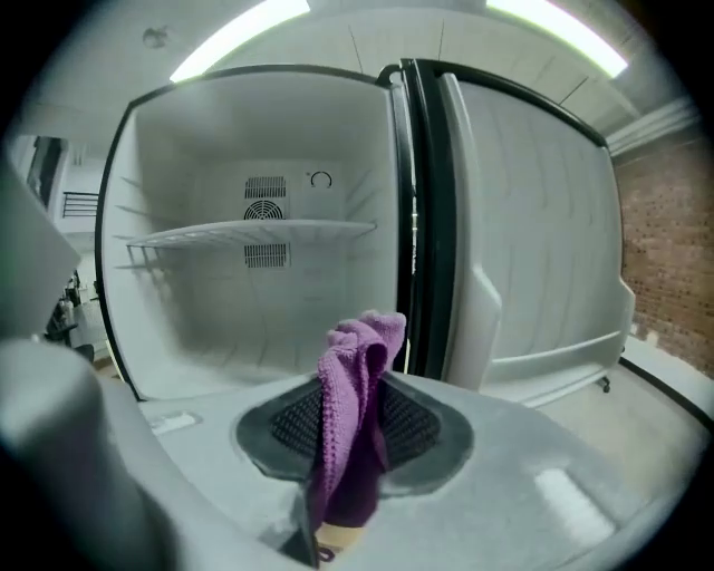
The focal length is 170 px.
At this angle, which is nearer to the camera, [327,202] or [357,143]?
[357,143]

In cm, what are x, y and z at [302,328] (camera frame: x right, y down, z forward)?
(-12.1, 9.0, 35.0)

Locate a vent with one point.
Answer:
(264,186)

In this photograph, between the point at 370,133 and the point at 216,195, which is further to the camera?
the point at 216,195

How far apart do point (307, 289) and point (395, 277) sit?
23.2 cm

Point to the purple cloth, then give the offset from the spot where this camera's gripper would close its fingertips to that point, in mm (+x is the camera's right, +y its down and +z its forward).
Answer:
(355, 390), offset (5, 3, -24)

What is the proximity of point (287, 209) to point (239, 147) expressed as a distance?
159 millimetres

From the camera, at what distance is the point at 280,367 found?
0.238m

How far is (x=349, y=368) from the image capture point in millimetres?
82

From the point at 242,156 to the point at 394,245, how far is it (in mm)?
362

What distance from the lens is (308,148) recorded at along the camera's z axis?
10.65 inches

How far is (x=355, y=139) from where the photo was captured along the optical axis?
24.1 centimetres

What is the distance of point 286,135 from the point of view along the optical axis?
0.737 feet

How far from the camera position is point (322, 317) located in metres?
0.361

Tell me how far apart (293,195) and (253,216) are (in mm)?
93

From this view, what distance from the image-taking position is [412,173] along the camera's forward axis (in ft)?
0.495

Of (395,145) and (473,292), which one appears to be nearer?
(473,292)

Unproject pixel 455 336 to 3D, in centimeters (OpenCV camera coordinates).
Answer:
(9.0, 4.6, 14.1)

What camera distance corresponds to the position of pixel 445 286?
0.135 meters

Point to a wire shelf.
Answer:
[251, 232]
